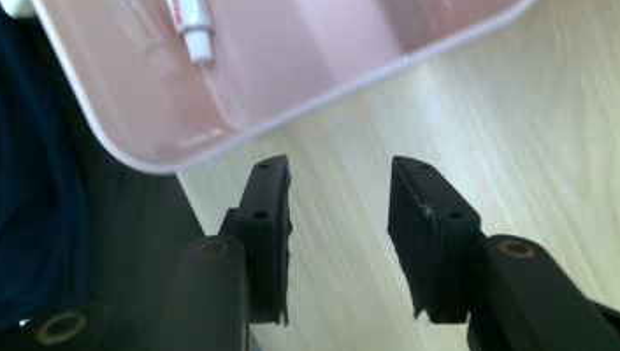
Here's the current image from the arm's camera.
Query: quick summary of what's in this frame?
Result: A black two-jaw gripper is over a light wood-grain surface, with a pale pink tray containing a small white tube near the top and dark fabric on the left.
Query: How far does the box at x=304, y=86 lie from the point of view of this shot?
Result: 241 mm
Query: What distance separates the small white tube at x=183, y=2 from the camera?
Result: 222 mm
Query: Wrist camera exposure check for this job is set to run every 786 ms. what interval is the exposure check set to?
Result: 786 ms
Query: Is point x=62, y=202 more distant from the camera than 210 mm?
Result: yep
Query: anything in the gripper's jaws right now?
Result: No, nothing between them
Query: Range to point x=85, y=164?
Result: 315 mm
